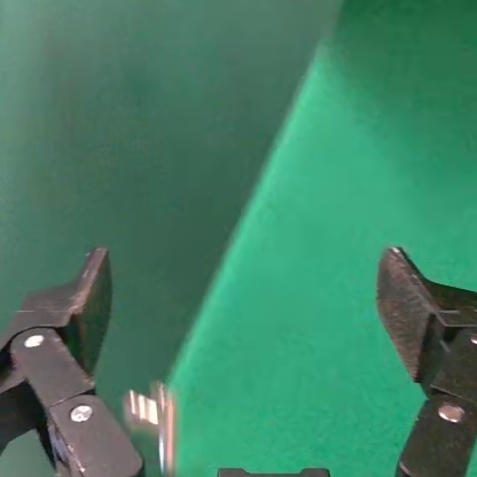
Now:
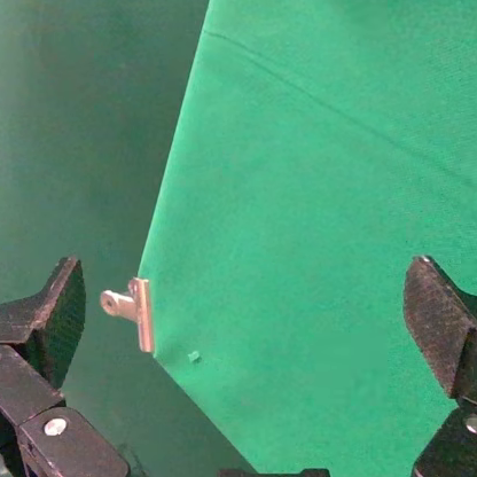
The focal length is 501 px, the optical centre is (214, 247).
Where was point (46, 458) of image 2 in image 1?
on the gripper
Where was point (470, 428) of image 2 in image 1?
on the gripper
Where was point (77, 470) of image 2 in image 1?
on the gripper
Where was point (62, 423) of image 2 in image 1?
on the gripper
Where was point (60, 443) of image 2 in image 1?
on the gripper
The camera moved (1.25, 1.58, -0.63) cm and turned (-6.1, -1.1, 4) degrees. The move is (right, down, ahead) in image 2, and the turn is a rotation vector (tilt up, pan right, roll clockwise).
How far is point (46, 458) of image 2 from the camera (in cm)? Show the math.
Same point in image 1: it moves with the camera, so can't triangulate
Depth ≈ 7.9 cm
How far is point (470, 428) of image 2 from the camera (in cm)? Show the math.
Same point in image 1: it moves with the camera, so can't triangulate
Depth ≈ 8.3 cm
